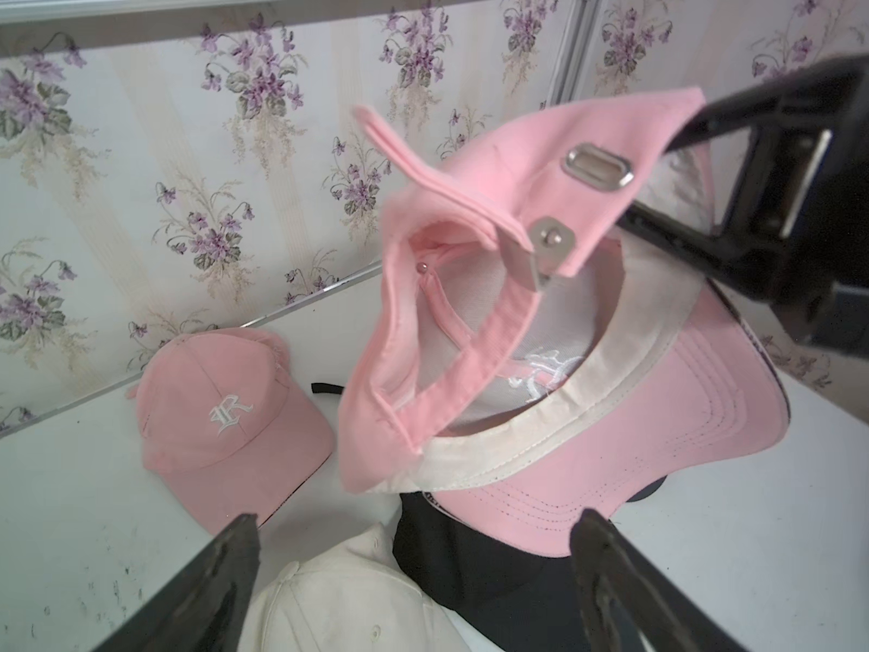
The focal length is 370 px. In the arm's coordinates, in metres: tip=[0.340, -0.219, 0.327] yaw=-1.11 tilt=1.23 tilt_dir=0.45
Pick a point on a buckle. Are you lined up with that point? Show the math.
Buckle: pixel (552, 249)
Going straight down, the gripper lands at: (406, 637)
Gap right in the image ≈ 0.042 m
Gap up in the image ≈ 0.069 m
Image right, in the arm's axes = (cos(yaw), sin(yaw)) = (cos(-1.11), sin(-1.11)) = (0.445, -0.896)
Image up, in the arm's axes = (-sin(yaw), cos(yaw)) = (0.896, 0.445)
Move = gap right × image right + gap up × image up = 0.042 × (0.445, -0.896) + 0.069 × (0.896, 0.445) = (0.081, -0.007) m
New position = tip + move = (0.340, -0.219) + (0.081, -0.007) = (0.421, -0.226) m
Distance to move = √(0.081² + (-0.007)²) = 0.081 m
Lined up (within 0.02 m)? 0.081 ≥ 0.02, so no
